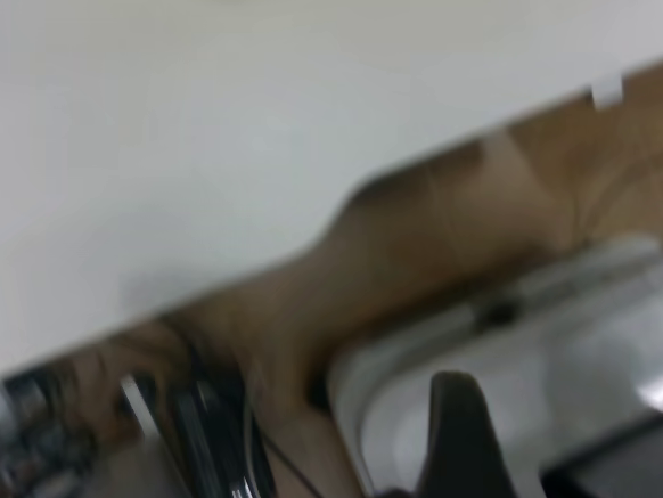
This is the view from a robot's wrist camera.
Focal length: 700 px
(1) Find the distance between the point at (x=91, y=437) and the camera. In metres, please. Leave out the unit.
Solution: 1.301
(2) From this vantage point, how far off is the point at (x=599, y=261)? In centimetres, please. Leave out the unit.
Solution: 109.2
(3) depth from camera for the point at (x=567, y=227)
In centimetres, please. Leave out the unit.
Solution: 140.8
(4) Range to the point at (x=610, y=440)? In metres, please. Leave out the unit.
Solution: 0.800
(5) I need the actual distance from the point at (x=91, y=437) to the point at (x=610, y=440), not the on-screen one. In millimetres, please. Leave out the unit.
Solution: 921
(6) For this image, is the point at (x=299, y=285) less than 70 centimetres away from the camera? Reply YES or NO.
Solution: NO
